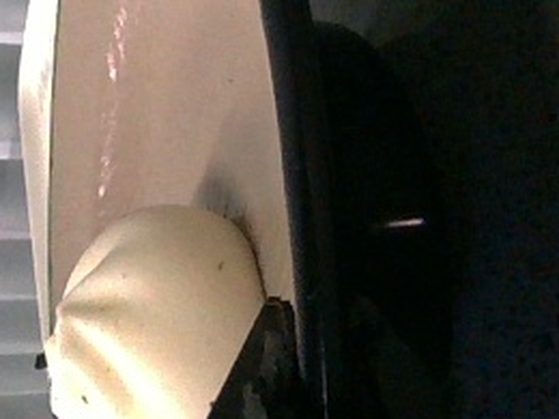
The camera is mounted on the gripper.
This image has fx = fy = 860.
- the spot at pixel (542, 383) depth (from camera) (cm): 14.5
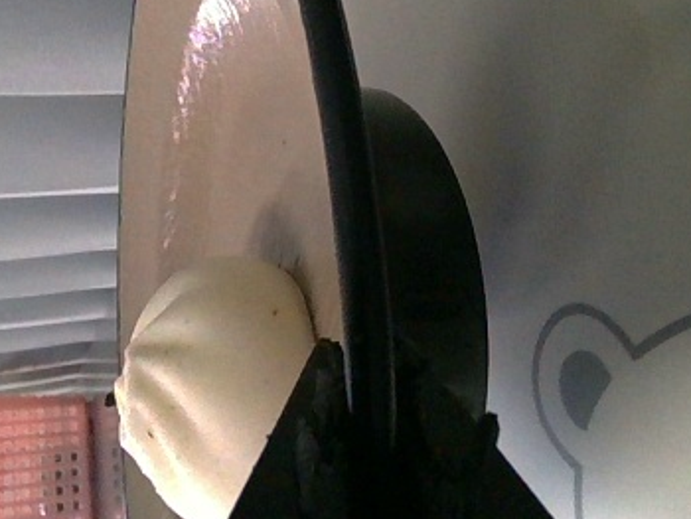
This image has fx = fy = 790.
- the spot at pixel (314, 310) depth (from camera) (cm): 15.7
